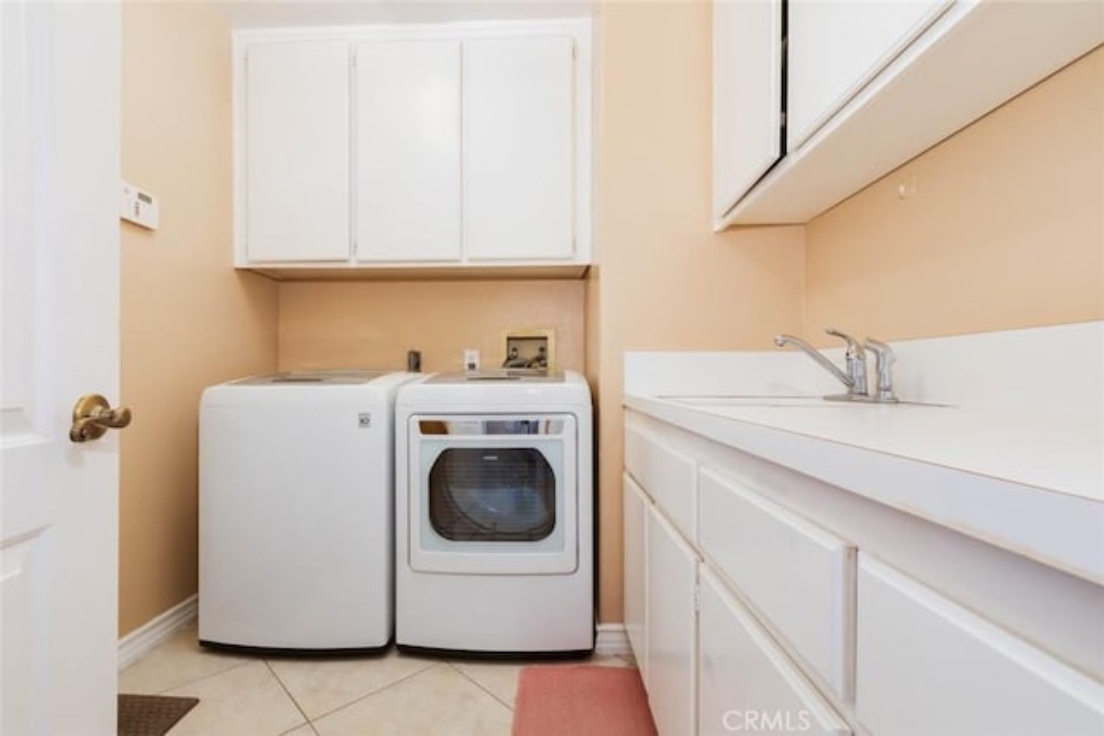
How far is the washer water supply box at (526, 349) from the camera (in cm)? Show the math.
Edge pixels: (504, 349), (555, 349)
Real span ≈ 23.3 cm
Apparent span = 555 − 504 = 51 px
Focal length ≈ 520 px
Depth = focal length × real span ÷ apparent span = 520 × 23.3 ÷ 51 = 237.6 cm
